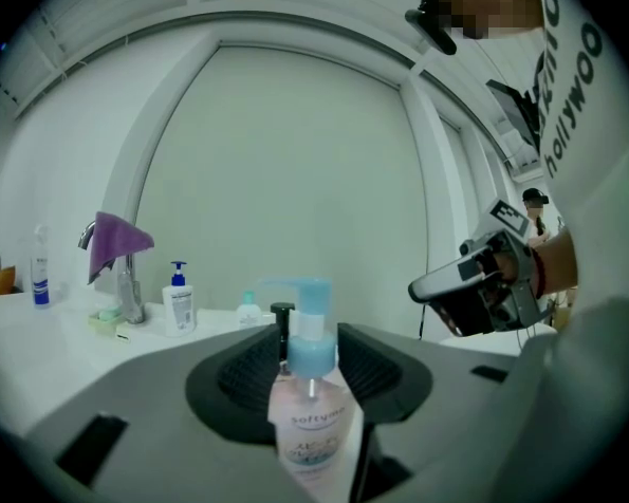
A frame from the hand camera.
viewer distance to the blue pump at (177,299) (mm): 270
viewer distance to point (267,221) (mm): 624
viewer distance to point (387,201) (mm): 806
